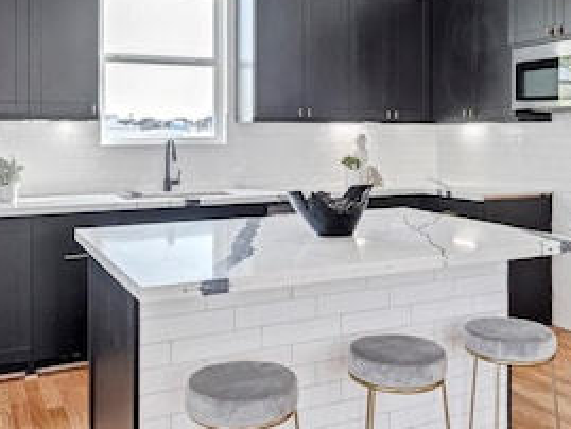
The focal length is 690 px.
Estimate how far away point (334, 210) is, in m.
2.62
